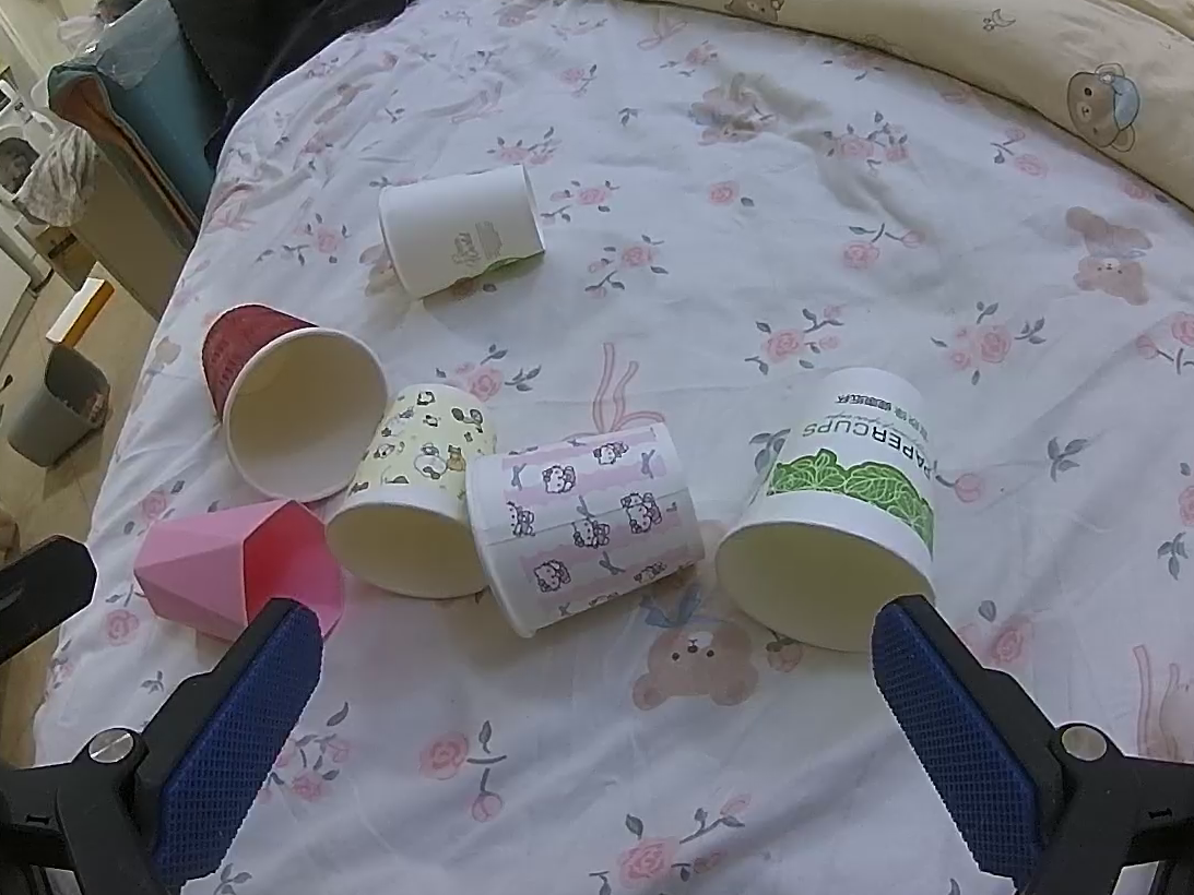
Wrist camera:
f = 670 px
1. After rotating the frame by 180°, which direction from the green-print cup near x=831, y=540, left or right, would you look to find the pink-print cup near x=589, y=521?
right
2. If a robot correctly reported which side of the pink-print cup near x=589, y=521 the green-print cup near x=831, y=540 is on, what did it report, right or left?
right
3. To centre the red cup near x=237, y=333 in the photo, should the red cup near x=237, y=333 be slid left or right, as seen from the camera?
right
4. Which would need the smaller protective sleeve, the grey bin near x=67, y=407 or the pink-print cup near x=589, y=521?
the pink-print cup
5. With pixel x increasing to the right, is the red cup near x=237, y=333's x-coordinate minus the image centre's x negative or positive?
negative
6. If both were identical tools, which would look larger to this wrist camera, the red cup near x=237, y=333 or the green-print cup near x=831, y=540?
the green-print cup
